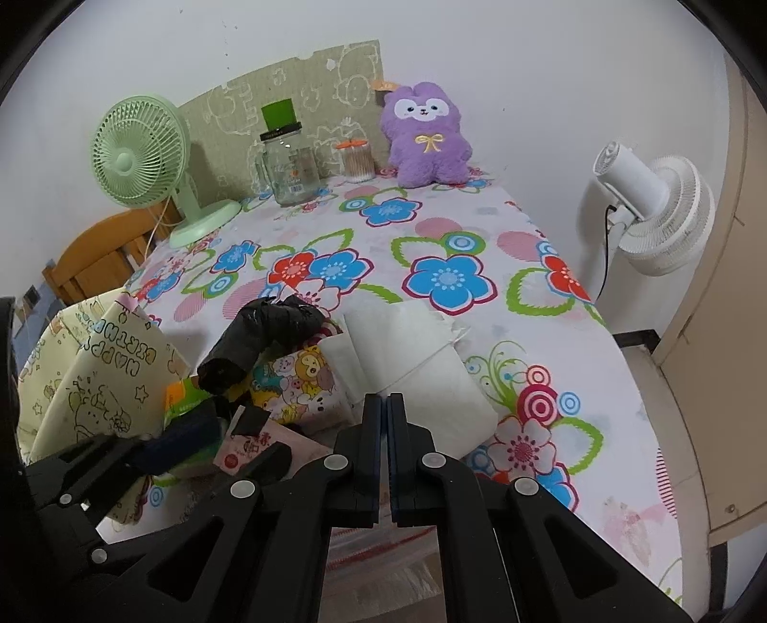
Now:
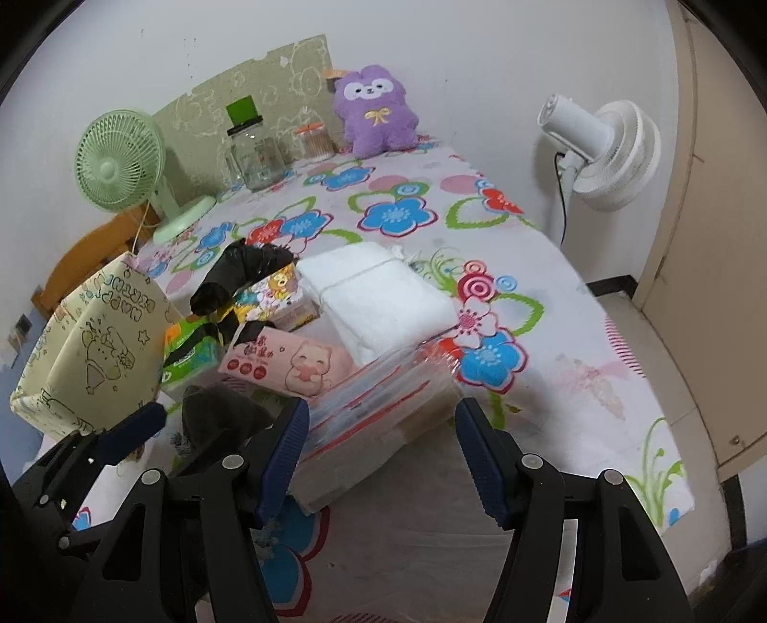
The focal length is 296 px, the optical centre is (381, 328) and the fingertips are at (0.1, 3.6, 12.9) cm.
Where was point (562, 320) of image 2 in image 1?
[618, 456]
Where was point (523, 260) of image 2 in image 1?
[590, 372]
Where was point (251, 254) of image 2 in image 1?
[275, 318]
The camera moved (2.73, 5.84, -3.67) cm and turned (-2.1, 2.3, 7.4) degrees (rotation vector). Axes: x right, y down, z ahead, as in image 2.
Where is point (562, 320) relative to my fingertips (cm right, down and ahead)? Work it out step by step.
Match in image 1: (618, 456)
Lens distortion: too large to triangulate
Depth by eye ≈ 16.6 cm
Right of the camera ≈ 11.7 cm
Down from the camera ≈ -0.5 cm
From the fingertips = (right, down, depth) − fingertips = (11.7, -0.5, 16.6) − (0.1, 3.6, 12.9) = (11.6, -4.1, 3.7) cm
Would the fingertips close on that exact spot? no
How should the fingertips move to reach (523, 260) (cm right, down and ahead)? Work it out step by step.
Match in image 1: (590, 372)
Lens distortion: too large to triangulate
Depth by eye ≈ 20.9 cm
Right of the camera ≈ 11.2 cm
Down from the camera ≈ -5.3 cm
From the fingertips = (right, down, depth) − fingertips = (11.2, -5.3, 20.9) − (0.1, 3.6, 12.9) = (11.1, -8.9, 8.0) cm
Would the fingertips close on that exact spot? no
